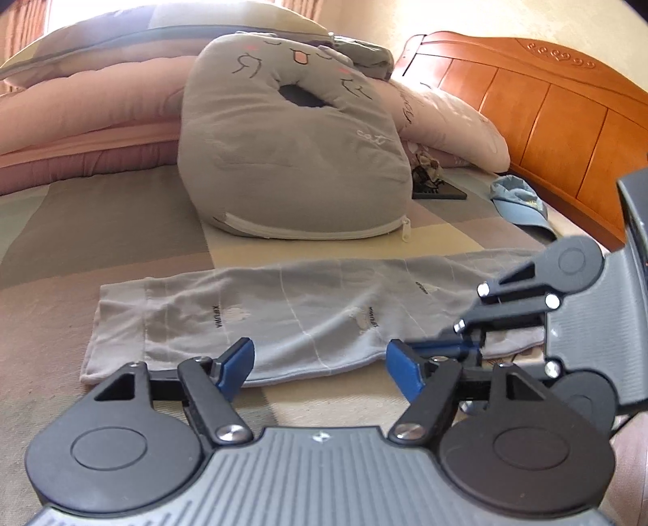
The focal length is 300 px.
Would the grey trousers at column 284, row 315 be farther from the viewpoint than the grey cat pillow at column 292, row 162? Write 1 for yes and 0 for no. 0
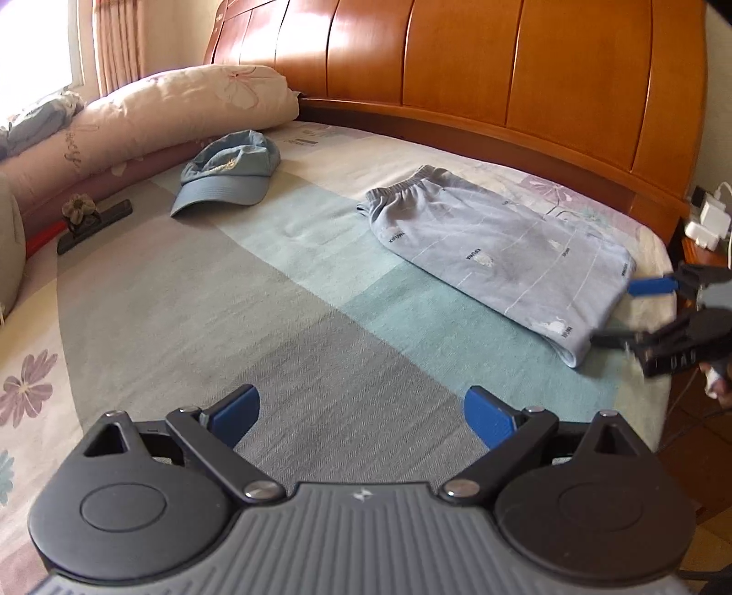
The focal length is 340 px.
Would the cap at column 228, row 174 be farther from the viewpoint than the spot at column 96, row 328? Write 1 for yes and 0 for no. 1
